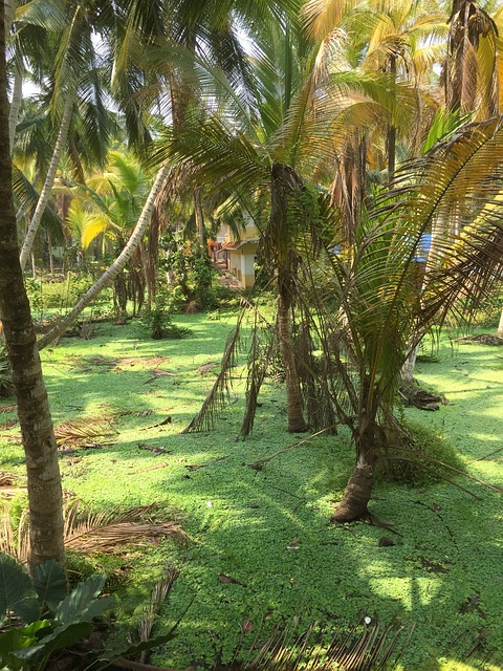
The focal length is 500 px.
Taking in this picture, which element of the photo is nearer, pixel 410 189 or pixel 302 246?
pixel 410 189

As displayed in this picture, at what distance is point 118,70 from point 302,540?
657cm

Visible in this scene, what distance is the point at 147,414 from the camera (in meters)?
6.41

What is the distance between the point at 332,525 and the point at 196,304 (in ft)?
43.2

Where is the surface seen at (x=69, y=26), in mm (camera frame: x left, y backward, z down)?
(2478, -6785, -4206)

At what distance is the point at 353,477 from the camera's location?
3.62 meters

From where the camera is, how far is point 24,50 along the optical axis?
8711 millimetres

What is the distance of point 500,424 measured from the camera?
5.77 meters

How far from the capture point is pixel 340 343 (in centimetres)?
387

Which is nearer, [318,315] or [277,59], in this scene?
[318,315]

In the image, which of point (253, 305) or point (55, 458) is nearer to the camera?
point (55, 458)

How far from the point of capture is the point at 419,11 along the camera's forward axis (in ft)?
34.9

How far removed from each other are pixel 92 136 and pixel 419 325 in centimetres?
953

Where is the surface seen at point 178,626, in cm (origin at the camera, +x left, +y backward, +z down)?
(39, -270, 158)

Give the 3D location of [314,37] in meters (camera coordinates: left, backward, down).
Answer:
(-0.87, -6.84, -4.10)

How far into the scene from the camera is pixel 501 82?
769 centimetres

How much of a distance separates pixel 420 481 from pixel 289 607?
6.46 feet

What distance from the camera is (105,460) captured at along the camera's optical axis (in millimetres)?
4938

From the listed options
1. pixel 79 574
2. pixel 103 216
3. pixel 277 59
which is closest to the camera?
pixel 79 574

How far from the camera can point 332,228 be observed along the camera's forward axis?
3.65 meters

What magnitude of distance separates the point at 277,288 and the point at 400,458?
2228 millimetres

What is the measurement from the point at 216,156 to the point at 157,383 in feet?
16.4

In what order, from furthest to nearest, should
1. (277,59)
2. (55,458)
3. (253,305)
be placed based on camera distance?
(277,59)
(253,305)
(55,458)
